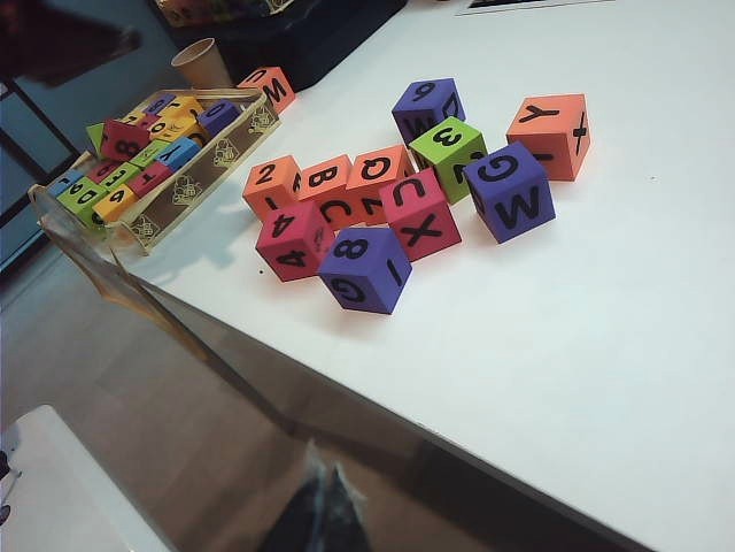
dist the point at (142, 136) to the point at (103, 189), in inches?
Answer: 4.3
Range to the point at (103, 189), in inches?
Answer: 27.7
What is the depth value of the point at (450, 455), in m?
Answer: 1.121
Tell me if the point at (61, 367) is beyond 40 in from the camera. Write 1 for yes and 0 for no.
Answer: 1
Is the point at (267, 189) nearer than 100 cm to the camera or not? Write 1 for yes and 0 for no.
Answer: 1
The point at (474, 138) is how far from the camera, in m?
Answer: 0.453
